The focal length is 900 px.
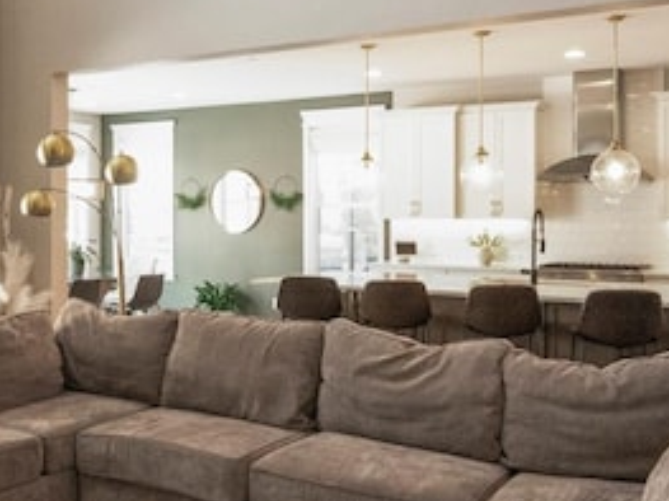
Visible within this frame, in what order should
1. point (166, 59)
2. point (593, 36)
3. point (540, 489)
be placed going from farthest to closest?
point (593, 36), point (166, 59), point (540, 489)

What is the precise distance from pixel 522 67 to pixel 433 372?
5090 millimetres

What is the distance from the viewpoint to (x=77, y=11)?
583cm

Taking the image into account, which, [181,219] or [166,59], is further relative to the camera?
[181,219]

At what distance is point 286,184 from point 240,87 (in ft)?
4.45

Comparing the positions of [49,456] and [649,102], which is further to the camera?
[649,102]

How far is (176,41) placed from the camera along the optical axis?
17.9 ft

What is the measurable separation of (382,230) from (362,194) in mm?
554

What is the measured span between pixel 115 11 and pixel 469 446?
3747 millimetres

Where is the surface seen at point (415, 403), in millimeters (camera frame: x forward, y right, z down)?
(3520, 303, 583)

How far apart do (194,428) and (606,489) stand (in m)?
1.59

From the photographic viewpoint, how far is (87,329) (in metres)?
4.41

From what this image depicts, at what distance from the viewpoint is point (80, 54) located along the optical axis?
230 inches

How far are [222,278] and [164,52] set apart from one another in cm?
491

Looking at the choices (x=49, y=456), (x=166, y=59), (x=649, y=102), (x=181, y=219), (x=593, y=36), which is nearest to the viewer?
(x=49, y=456)

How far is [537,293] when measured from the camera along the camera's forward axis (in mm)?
5519

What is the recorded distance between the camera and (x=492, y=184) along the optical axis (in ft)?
28.3

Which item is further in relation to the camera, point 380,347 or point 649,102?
point 649,102

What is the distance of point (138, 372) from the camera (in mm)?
4220

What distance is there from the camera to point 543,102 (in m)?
8.47

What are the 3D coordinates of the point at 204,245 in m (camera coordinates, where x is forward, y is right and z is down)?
(10.27, -1.51, -0.06)

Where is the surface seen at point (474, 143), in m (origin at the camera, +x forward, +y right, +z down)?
(8.66, 1.30, -1.02)

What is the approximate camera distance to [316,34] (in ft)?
16.4
